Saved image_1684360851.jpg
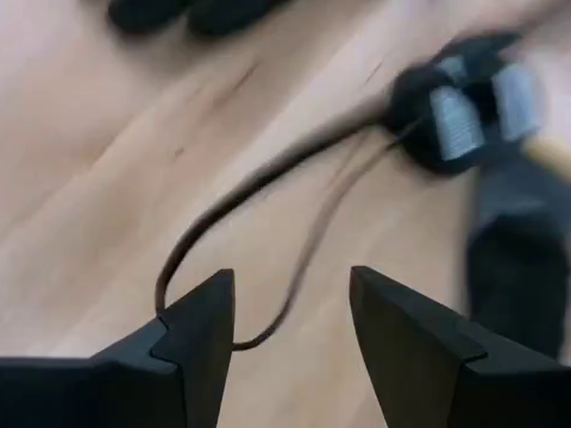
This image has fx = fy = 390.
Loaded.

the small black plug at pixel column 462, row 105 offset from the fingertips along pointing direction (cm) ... 11
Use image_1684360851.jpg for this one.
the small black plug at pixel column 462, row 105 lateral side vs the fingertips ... right
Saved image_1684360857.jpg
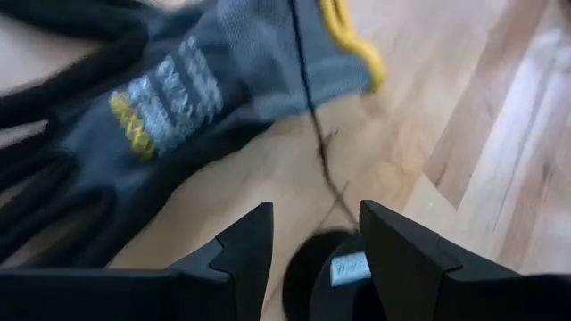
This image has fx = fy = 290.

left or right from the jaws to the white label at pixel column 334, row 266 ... right
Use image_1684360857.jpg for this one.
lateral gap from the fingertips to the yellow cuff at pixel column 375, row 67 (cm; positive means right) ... 3
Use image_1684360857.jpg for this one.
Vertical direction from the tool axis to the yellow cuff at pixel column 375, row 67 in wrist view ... up
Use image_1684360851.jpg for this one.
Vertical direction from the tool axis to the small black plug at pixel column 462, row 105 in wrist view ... up
